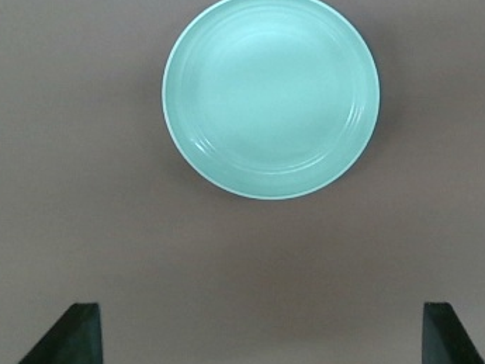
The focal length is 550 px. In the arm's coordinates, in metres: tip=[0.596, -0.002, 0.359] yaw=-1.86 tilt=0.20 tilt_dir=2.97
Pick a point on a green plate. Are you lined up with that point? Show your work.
Green plate: at (270, 80)
Where the gripper would land: (276, 64)
Error right in the picture ≈ -0.006 m
Error up in the picture ≈ -0.016 m
Picture right, in the arm's axes = (cos(yaw), sin(yaw)) = (cos(-1.86), sin(-1.86)) = (-0.285, -0.958)
Picture up, in the arm's axes = (-sin(yaw), cos(yaw)) = (0.958, -0.285)
Move = error right · picture right + error up · picture up = -0.006 · (-0.285, -0.958) + (-0.016) · (0.958, -0.285) = (-0.014, 0.010) m
Goal = tip + move = (0.596, -0.002) + (-0.014, 0.010) = (0.582, 0.008) m
Distance to move = √((-0.014)² + 0.010²) = 0.017 m
Lined up (within 0.02 m)? 0.017 < 0.02, so yes
